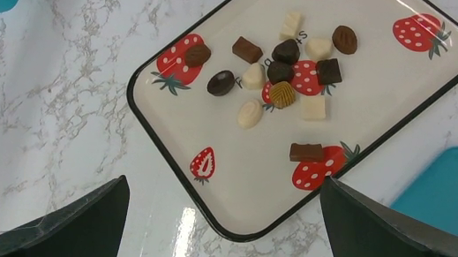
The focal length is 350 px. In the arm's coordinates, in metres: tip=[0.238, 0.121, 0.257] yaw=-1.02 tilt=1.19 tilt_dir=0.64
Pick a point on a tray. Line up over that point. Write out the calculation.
Tray: at (249, 189)
Spot straight below the gripper: (273, 226)
Error right in the image ≈ -0.027 m
Error up in the image ≈ 0.041 m
Image right, in the arm's axes = (cos(yaw), sin(yaw)) = (cos(-1.02), sin(-1.02)) = (0.523, -0.852)
Image up, in the arm's axes = (-sin(yaw), cos(yaw)) = (0.852, 0.523)
Move = error right × image right + error up × image up = -0.027 × (0.523, -0.852) + 0.041 × (0.852, 0.523) = (0.021, 0.044) m
Goal = tip + move = (0.238, 0.121) + (0.021, 0.044) = (0.259, 0.165) m
Length of the move = √(0.021² + 0.044²) = 0.049 m
Already lined up (within 0.02 m)? 0.049 ≥ 0.02, so no
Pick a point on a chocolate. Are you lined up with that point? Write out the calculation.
Chocolate: at (247, 50)
Spot straight below the gripper: (273, 226)
Error right in the image ≈ -0.021 m
Error up in the image ≈ 0.210 m
Image right, in the arm's axes = (cos(yaw), sin(yaw)) = (cos(-1.02), sin(-1.02)) = (0.523, -0.852)
Image up, in the arm's axes = (-sin(yaw), cos(yaw)) = (0.852, 0.523)
Move = error right × image right + error up × image up = -0.021 × (0.523, -0.852) + 0.210 × (0.852, 0.523) = (0.168, 0.128) m
Goal = tip + move = (0.238, 0.121) + (0.168, 0.128) = (0.406, 0.249) m
Length of the move = √(0.168² + 0.128²) = 0.211 m
Lined up (within 0.02 m)? 0.211 ≥ 0.02, so no
